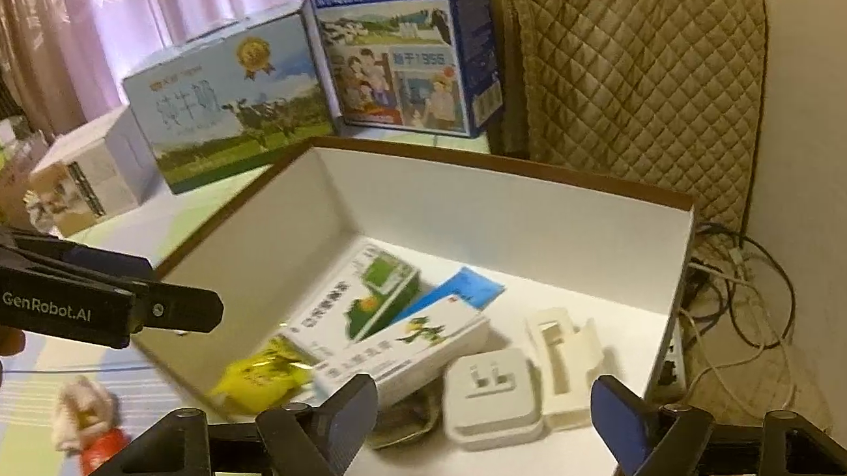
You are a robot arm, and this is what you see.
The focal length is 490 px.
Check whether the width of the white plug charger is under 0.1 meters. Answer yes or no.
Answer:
Yes.
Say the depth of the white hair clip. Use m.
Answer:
About 0.313 meters.
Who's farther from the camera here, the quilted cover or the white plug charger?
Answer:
The quilted cover.
